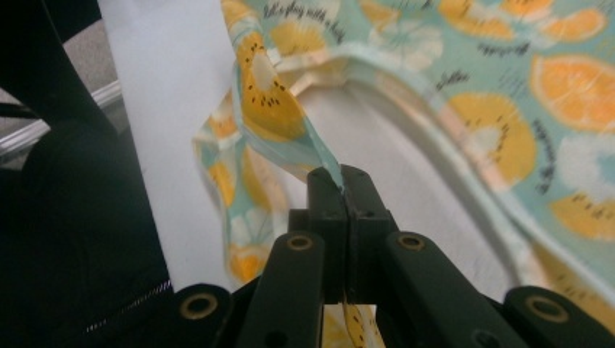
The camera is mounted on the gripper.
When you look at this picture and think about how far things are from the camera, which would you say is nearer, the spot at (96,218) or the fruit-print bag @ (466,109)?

That's the fruit-print bag @ (466,109).

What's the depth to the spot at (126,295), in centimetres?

Approximately 18.8 cm.

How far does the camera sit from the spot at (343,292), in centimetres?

Somewhere near 8.1 cm.

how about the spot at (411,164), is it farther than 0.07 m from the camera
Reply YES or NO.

YES

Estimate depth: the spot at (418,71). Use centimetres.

Roughly 14.9 cm.

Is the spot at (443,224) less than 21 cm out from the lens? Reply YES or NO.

YES

